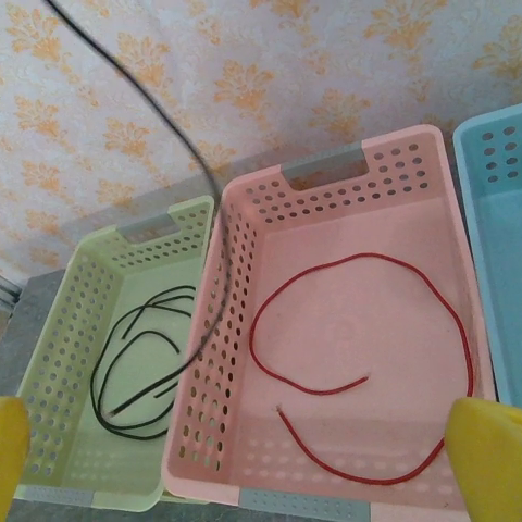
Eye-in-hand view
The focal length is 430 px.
**Want the green basket near (63, 360) closer to the image centre? Push it from which side, right or left?**
left

**To slide the pink basket near (340, 185) to the horizontal centre of the photo, which way should it move, right or left?**
left

